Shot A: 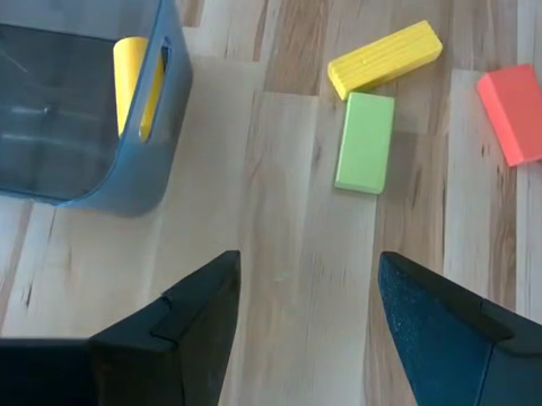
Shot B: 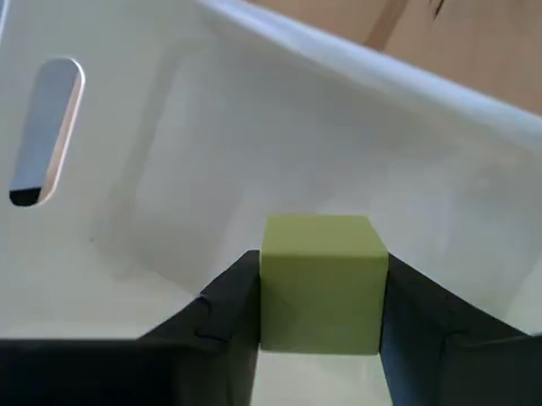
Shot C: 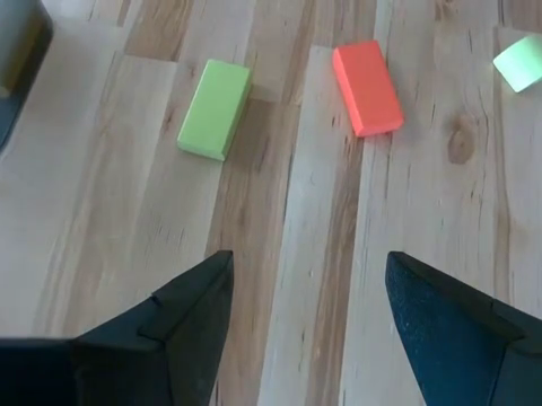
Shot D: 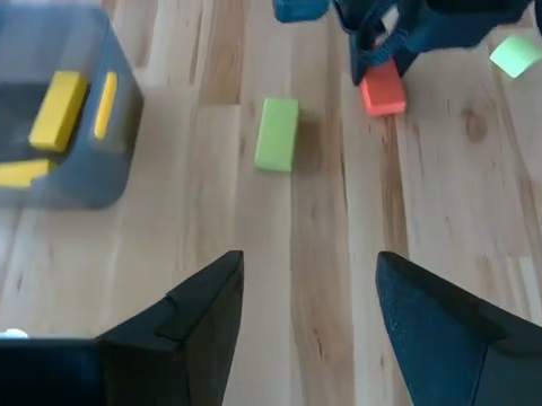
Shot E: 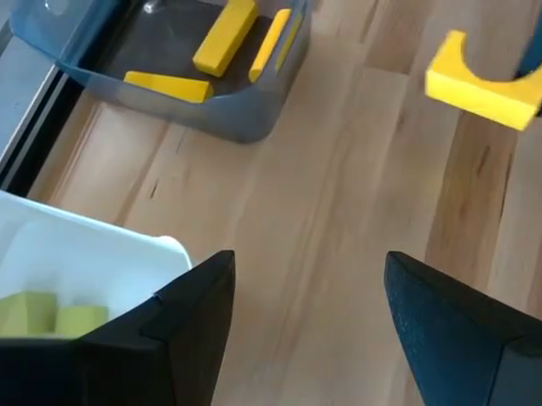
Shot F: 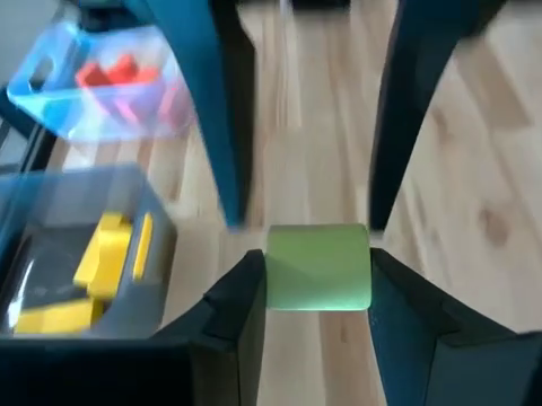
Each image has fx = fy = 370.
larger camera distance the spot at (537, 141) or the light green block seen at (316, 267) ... the spot at (537, 141)
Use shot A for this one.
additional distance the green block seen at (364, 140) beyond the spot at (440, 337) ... 5.9 inches
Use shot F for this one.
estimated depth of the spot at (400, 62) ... 3.6 inches
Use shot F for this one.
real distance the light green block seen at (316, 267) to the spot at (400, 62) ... 2.2 inches
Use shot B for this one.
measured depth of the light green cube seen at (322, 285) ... 3.4 inches
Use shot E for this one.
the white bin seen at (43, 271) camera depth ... 11.2 inches
